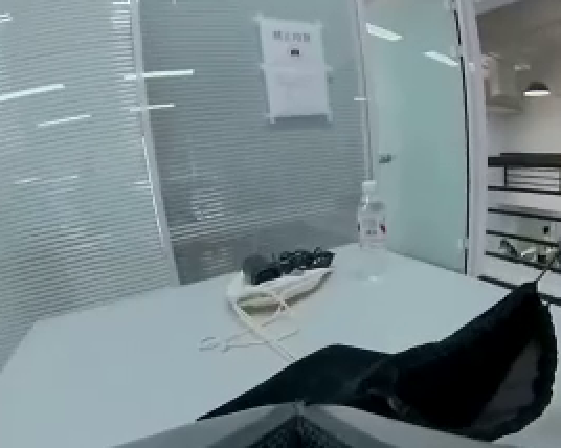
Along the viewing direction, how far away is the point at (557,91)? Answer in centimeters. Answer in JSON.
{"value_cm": 309.0}
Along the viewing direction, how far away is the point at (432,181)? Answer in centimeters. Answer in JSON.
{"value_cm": 214.2}
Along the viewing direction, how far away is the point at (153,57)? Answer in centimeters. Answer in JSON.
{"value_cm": 117.0}
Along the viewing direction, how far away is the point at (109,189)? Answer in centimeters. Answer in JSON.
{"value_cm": 117.2}
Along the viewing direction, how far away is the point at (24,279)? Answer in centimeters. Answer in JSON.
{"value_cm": 106.3}
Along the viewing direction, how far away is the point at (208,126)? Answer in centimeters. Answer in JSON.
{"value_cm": 129.7}
